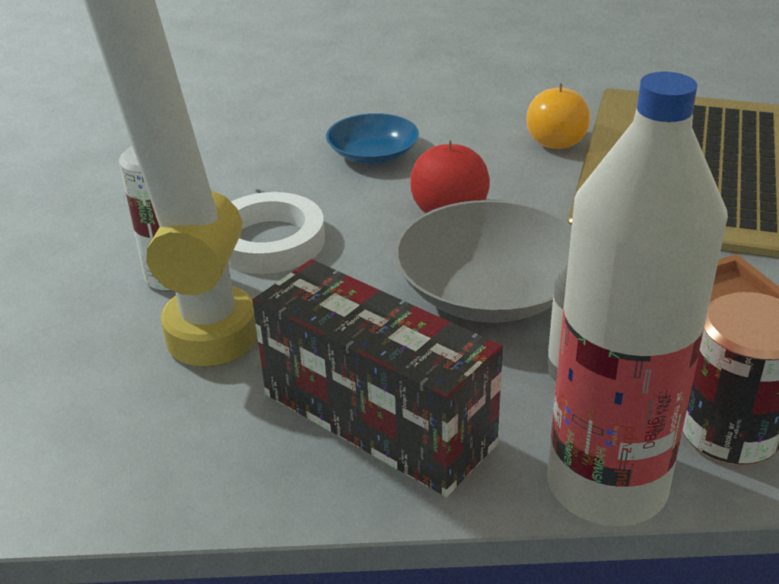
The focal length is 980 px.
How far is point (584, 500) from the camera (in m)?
0.68
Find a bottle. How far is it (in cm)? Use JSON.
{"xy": [634, 311], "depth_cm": 56.9}
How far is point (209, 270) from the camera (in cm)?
76.9
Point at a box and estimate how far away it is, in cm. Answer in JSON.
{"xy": [380, 373], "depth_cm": 68.1}
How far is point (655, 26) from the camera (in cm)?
139.9
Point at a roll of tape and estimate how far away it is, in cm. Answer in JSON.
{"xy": [283, 249], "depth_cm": 92.5}
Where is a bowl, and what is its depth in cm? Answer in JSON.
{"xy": [372, 138], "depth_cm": 114.0}
